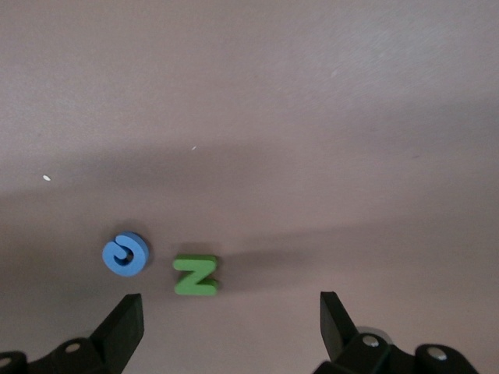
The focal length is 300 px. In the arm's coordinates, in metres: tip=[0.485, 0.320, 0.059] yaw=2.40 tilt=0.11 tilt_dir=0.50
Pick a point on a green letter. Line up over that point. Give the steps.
Green letter: at (192, 284)
Where the gripper would land: (239, 248)
Error right in the image ≈ -0.035 m
Error up in the image ≈ -0.025 m
Image right, in the arm's axes = (cos(yaw), sin(yaw)) = (cos(2.40), sin(2.40)) = (-0.737, 0.675)
Image up, in the arm's axes = (-sin(yaw), cos(yaw)) = (-0.675, -0.737)
Move = error right × image right + error up × image up = -0.035 × (-0.737, 0.675) + (-0.025) × (-0.675, -0.737) = (0.043, -0.005) m
New position = tip + move = (0.485, 0.320) + (0.043, -0.005) = (0.528, 0.315) m
Length of the move = √(0.043² + (-0.005)²) = 0.043 m
Lined up before the move (within 0.02 m)? 0.043 ≥ 0.02, so no
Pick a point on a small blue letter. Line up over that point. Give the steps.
Small blue letter: at (125, 255)
Where the gripper would land: (239, 248)
Error right in the image ≈ -0.085 m
Error up in the image ≈ -0.003 m
Image right, in the arm's axes = (cos(yaw), sin(yaw)) = (cos(2.40), sin(2.40)) = (-0.737, 0.675)
Image up, in the arm's axes = (-sin(yaw), cos(yaw)) = (-0.675, -0.737)
Move = error right × image right + error up × image up = -0.085 × (-0.737, 0.675) + (-0.003) × (-0.675, -0.737) = (0.065, -0.055) m
New position = tip + move = (0.485, 0.320) + (0.065, -0.055) = (0.550, 0.265) m
Length of the move = √(0.065² + (-0.055)²) = 0.085 m
Lined up before the move (within 0.02 m)? 0.085 ≥ 0.02, so no
